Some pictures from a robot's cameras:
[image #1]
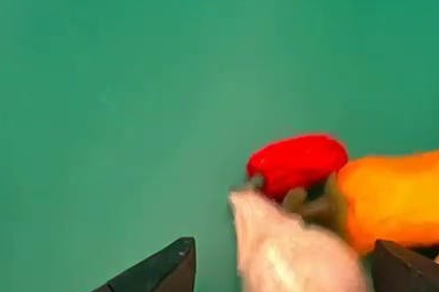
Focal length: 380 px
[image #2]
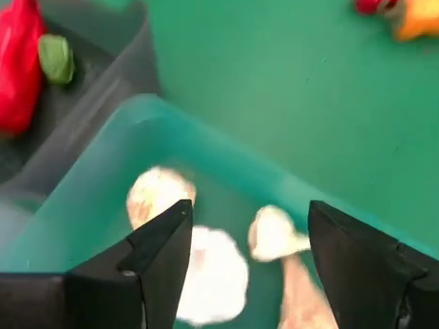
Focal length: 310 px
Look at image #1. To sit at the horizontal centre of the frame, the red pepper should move left.
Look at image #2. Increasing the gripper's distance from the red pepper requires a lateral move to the right.
